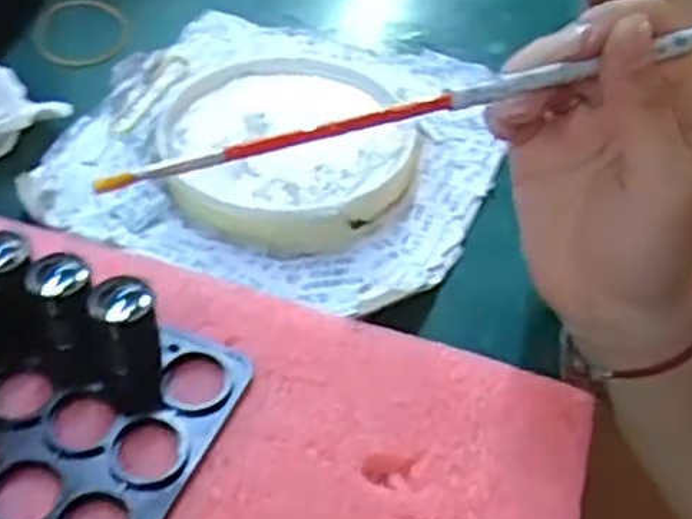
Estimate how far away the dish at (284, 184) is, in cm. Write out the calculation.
Opposite edges: (155, 142), (422, 142)
True span ≈ 12.9 cm
Span in pixels = 422 − 155 = 267 px
Focal length ≈ 880 px
Depth = focal length × true span / span in pixels = 880 × 12.9 / 267 = 42.5 cm
